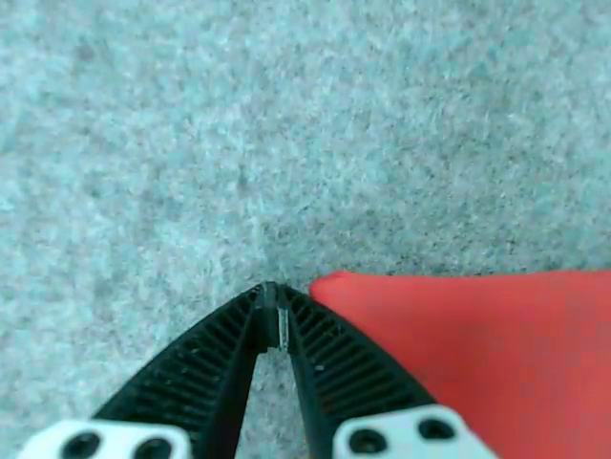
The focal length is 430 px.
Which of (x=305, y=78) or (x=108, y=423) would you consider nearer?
(x=108, y=423)

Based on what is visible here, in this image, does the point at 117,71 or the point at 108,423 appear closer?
the point at 108,423

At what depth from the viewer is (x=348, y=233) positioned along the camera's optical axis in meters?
0.120

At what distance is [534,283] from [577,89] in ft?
0.179

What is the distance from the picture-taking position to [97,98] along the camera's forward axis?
0.362ft

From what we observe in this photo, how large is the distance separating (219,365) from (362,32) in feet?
0.293

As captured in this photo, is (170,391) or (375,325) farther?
(375,325)

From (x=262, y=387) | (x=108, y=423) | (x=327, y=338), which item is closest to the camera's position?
(x=108, y=423)

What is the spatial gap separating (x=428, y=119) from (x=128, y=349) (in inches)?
4.06

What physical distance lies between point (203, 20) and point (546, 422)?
0.475 ft

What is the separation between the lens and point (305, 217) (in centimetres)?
11.9

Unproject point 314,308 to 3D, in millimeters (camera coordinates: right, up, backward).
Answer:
(5, -21, -111)

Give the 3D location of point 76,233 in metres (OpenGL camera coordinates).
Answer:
(-0.057, -0.002, -0.115)

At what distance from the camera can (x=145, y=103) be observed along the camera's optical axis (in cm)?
11.1

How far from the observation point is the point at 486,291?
0.118 metres

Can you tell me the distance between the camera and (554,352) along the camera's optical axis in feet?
0.401

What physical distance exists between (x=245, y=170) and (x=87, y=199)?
0.042 metres

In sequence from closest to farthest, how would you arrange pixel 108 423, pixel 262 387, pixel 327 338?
1. pixel 108 423
2. pixel 327 338
3. pixel 262 387

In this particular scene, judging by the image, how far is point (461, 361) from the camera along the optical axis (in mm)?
120

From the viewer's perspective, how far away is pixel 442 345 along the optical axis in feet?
0.391

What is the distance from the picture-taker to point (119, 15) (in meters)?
0.108

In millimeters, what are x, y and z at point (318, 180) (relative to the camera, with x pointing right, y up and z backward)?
(7, 12, -118)

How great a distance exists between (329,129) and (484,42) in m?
0.047
